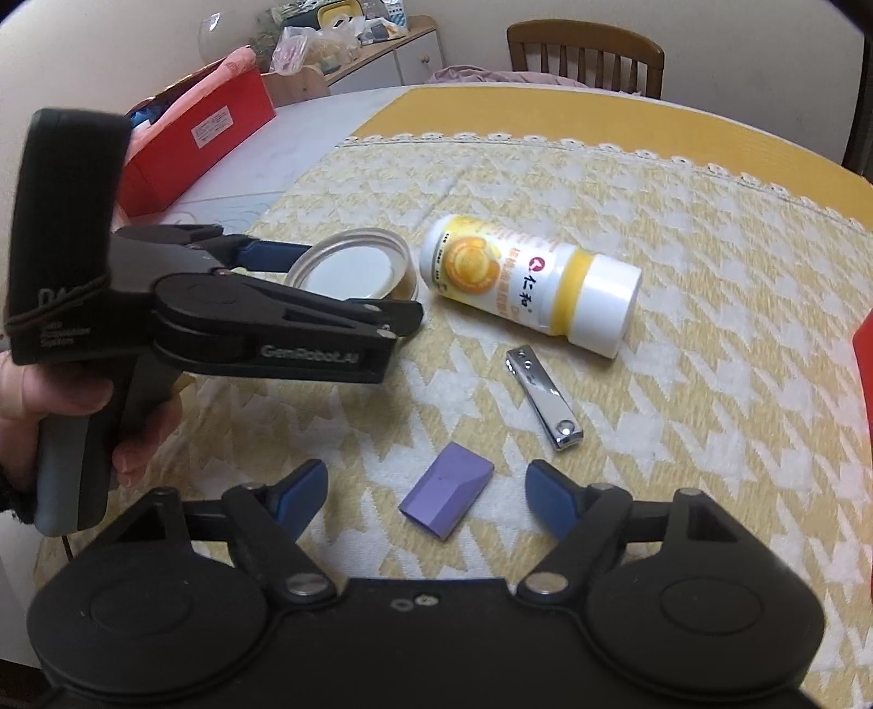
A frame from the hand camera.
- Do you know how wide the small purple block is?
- 0.022 m.
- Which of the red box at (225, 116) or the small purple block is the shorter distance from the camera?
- The small purple block.
